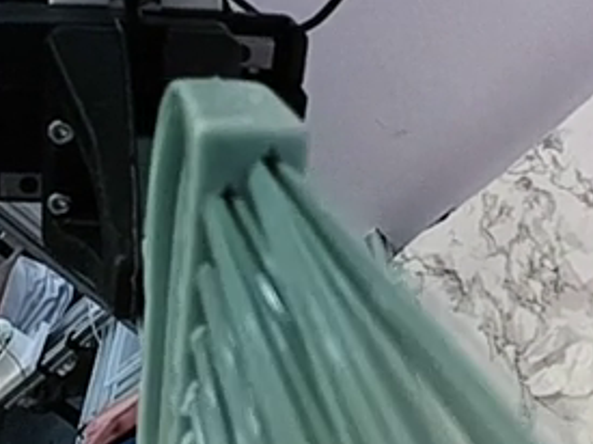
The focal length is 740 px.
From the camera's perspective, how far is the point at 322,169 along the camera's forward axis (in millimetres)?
859

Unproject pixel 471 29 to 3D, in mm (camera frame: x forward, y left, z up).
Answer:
(778, -194, 204)

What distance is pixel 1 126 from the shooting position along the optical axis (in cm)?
20.4

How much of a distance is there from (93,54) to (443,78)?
2.217 feet

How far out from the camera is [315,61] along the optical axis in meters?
0.789

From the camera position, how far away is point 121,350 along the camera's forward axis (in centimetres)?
123.2

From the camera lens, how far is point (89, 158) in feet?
0.528

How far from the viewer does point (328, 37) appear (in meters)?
0.775

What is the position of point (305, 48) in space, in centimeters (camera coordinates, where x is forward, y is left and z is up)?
(22.5, -0.3, 5.3)

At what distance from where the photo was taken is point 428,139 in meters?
0.843

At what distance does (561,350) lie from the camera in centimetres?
57.9

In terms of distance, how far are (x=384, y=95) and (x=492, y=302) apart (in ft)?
0.870

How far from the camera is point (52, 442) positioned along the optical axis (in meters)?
3.025

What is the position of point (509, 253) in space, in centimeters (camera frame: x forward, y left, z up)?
(70.6, -20.8, -3.2)

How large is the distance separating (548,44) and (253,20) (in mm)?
662
